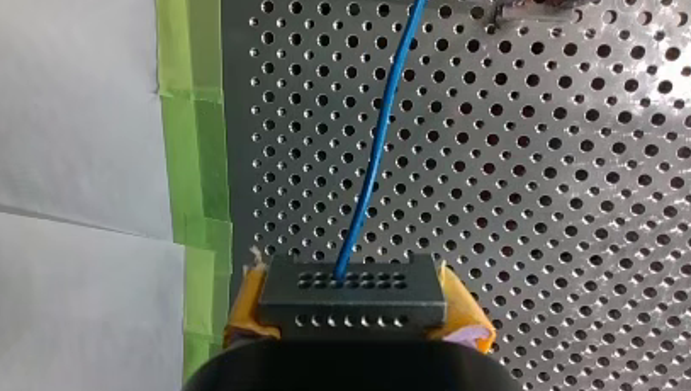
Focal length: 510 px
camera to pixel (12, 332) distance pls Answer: 50.0 centimeters
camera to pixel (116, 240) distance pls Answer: 43.4 centimeters
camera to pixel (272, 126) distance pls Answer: 38.3 centimeters
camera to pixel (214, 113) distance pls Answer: 38.4 centimeters
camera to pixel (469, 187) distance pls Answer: 36.4 centimeters
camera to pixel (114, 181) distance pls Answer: 41.8 centimeters
